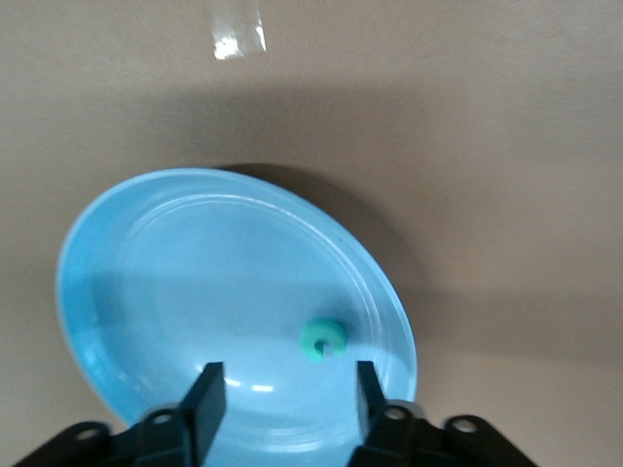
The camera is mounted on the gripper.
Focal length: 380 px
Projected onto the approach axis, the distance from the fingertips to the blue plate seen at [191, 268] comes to 4.5 cm.
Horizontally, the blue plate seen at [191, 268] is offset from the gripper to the left.
